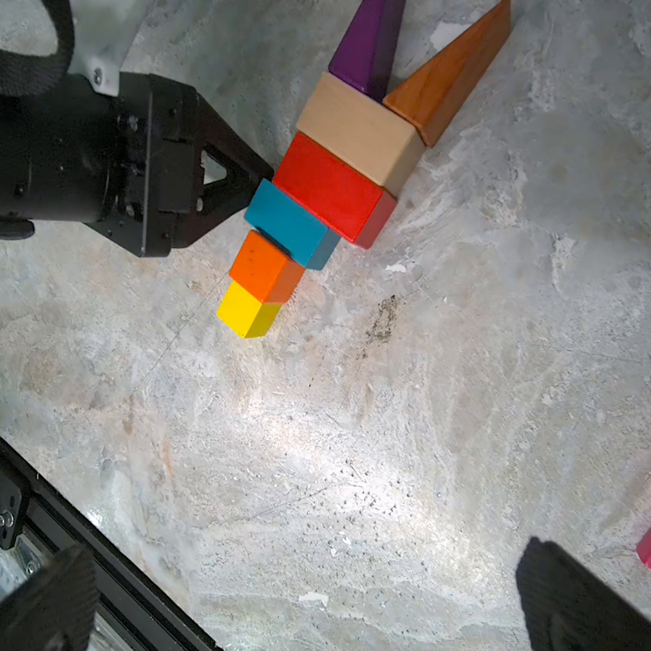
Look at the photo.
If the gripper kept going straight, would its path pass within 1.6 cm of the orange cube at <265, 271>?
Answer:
No.
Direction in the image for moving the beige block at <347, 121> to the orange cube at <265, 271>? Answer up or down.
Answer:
Down.
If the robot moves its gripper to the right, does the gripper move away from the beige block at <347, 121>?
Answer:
No.
